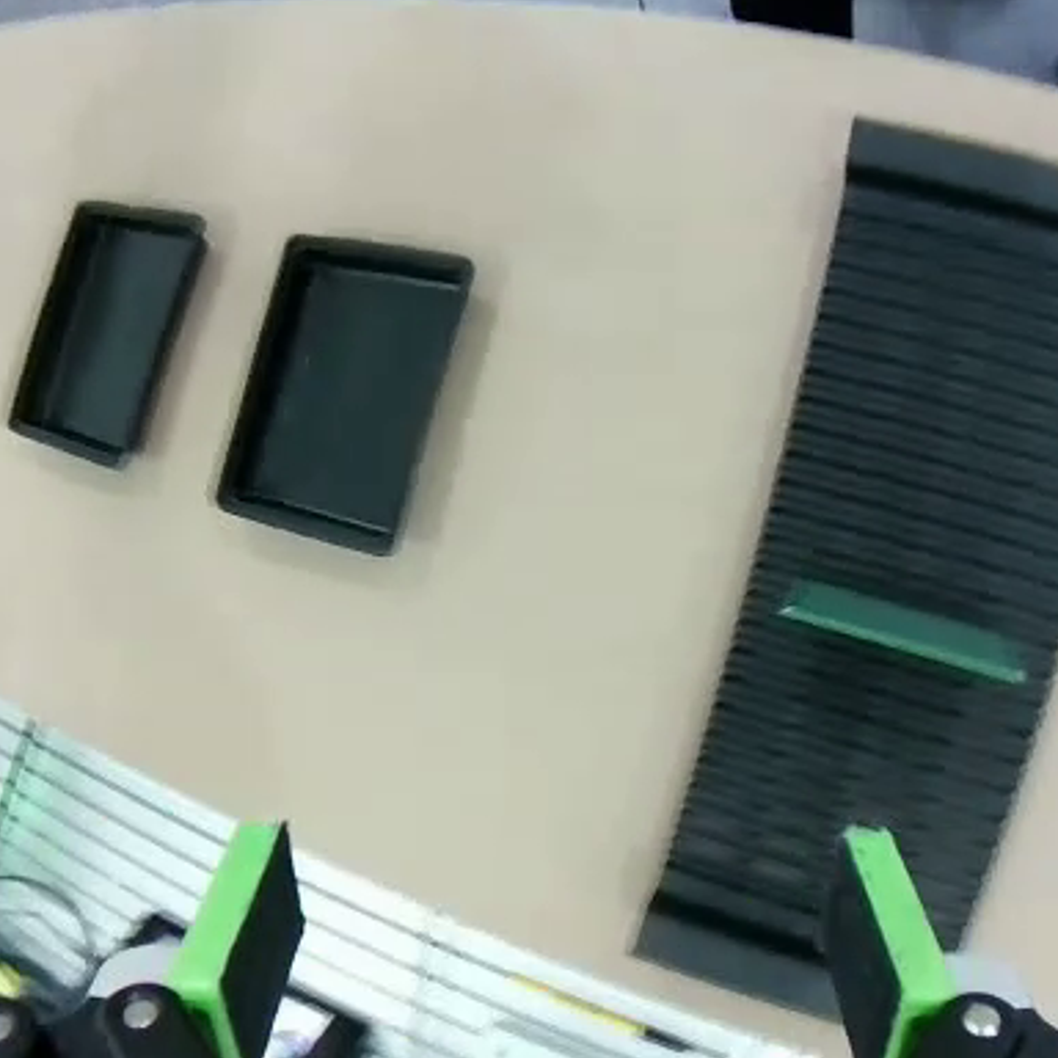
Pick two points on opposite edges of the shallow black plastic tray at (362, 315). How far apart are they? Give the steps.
Physical size ≈ 19.1 cm
Edge pixels: (301, 534), (384, 245)
Apparent size = √((384 - 301)² + (534 - 245)²) = 301 px
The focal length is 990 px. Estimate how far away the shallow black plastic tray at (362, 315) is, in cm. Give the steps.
Distance from the camera = focal length × physical size / apparent size = 990 × 19.1 / 301 = 62.8 cm
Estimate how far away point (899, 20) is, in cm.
134.7
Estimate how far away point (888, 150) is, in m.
0.487
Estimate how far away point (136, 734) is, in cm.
67.4
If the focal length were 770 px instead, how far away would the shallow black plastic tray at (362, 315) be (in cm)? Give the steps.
Distance from the camera = focal length × physical size / apparent size = 770 × 19.1 / 301 = 48.9 cm
